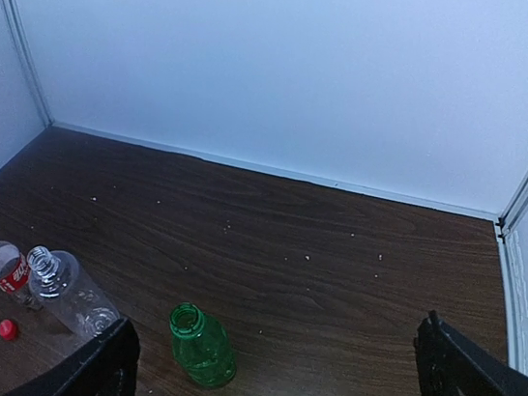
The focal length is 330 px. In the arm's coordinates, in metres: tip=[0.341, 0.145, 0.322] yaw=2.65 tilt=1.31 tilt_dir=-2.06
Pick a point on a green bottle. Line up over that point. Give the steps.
Green bottle: pixel (202, 348)
Where the gripper would land: below the picture
Error right in the picture ≈ -0.068 m
Error up in the picture ≈ 0.063 m
Picture right, in the arm's axes = (cos(yaw), sin(yaw)) = (cos(2.65), sin(2.65)) = (-0.882, 0.472)
Picture up, in the arm's axes = (-sin(yaw), cos(yaw)) = (-0.472, -0.882)
Move = error right × picture right + error up × picture up = -0.068 × (-0.882, 0.472) + 0.063 × (-0.472, -0.882) = (0.030, -0.088) m
New position = tip + move = (0.341, 0.145) + (0.030, -0.088) = (0.371, 0.057) m
Distance to move = √(0.030² + (-0.088)²) = 0.093 m
Lined up already (within 0.02 m)? 0.093 ≥ 0.02, so no
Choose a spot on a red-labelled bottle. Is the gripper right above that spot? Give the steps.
Red-labelled bottle: pixel (7, 267)
Where the gripper would land: below the picture
Error right in the picture ≈ -0.357 m
Error up in the picture ≈ 0.133 m
Picture right, in the arm's axes = (cos(yaw), sin(yaw)) = (cos(2.65), sin(2.65)) = (-0.882, 0.472)
Picture up, in the arm's axes = (-sin(yaw), cos(yaw)) = (-0.472, -0.882)
Move = error right × picture right + error up × picture up = -0.357 × (-0.882, 0.472) + 0.133 × (-0.472, -0.882) = (0.252, -0.286) m
New position = tip + move = (0.341, 0.145) + (0.252, -0.286) = (0.593, -0.141) m
Distance to move = √(0.252² + (-0.286)²) = 0.381 m
Lined up (within 0.02 m)? 0.381 ≥ 0.02, so no
